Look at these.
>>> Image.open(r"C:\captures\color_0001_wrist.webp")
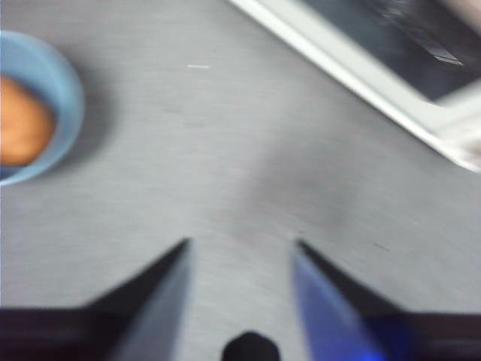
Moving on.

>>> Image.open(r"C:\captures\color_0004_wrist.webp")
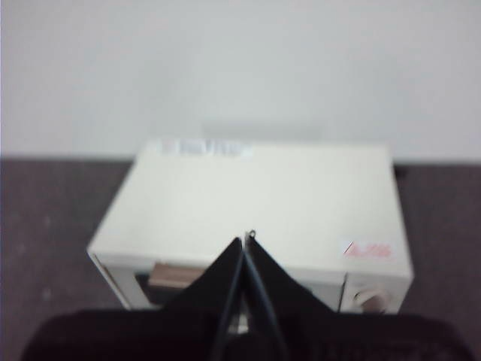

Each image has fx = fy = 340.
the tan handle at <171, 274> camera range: 37.5 centimeters
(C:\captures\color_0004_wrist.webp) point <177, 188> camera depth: 44.9 centimeters
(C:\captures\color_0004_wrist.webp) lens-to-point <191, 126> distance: 74.3 centimeters
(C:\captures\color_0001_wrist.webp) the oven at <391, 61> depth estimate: 32.2 centimeters
